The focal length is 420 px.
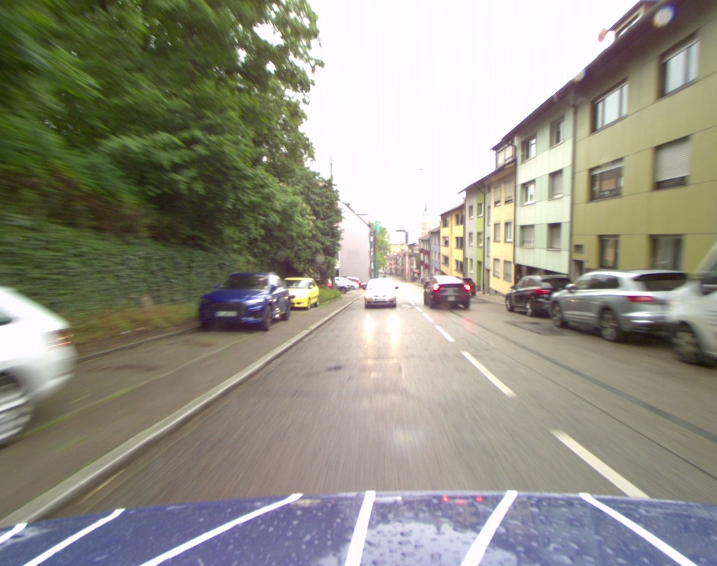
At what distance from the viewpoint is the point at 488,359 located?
828 centimetres

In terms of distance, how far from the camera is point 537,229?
23.4 metres

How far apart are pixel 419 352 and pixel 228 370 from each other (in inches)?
159

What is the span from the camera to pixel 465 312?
18451 mm

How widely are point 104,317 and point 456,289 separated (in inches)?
511

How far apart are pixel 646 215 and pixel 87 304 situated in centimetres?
1625

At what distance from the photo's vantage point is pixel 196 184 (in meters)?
12.1

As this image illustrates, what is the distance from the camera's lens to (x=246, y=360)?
8252 millimetres

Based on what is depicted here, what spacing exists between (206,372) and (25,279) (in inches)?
152

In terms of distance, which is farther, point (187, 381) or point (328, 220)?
point (328, 220)

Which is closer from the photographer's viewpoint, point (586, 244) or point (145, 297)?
point (145, 297)

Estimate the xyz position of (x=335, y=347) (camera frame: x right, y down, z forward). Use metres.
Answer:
(-0.55, 1.59, 10.33)

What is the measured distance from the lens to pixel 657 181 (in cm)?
1303

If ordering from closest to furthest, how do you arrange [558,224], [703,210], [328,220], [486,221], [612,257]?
1. [703,210]
2. [612,257]
3. [558,224]
4. [328,220]
5. [486,221]

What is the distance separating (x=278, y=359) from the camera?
8.76m

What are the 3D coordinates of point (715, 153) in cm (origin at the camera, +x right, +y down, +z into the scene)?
(926, -335, 1053)

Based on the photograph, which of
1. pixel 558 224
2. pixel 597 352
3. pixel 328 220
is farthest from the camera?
pixel 328 220

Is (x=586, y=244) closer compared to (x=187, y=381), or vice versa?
(x=187, y=381)

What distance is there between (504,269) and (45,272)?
2779cm

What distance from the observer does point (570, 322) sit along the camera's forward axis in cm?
1151

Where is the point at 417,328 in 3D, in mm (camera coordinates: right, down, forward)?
(1906, 1448, 13367)

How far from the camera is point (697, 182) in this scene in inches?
439

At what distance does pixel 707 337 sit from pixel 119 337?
11.1 metres
